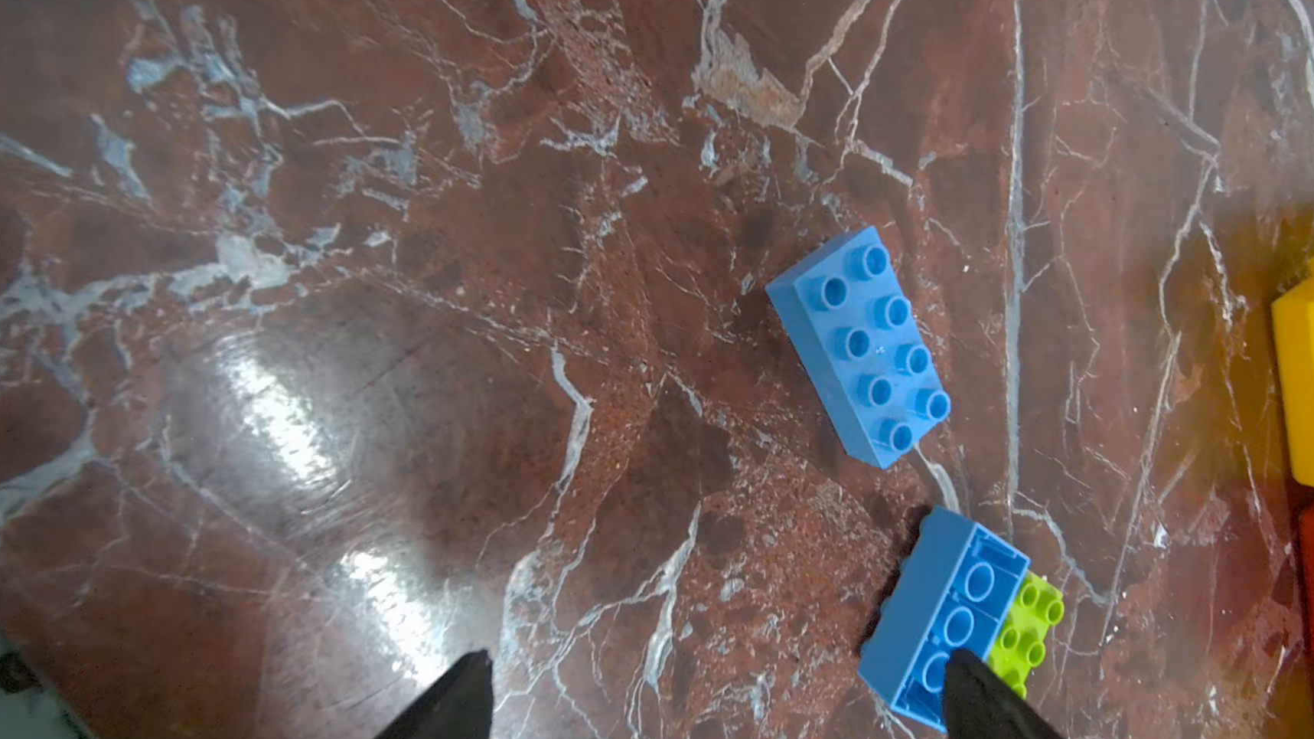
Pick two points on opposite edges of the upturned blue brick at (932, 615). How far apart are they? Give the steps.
True span ≈ 3.9 cm
Edges: (890, 596), (993, 644)
Apparent span = √((993 - 890)² + (644 - 596)²) = 114 px
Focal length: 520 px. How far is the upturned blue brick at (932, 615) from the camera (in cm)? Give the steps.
Distance = focal length × true span / apparent span = 520 × 3.9 / 114 = 17.8 cm
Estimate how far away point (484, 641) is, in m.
0.144
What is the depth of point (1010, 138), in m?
0.192
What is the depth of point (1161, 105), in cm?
21.9
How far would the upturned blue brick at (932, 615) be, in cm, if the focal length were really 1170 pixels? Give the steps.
Distance = focal length × true span / apparent span = 1170 × 3.9 / 114 = 40.0 cm
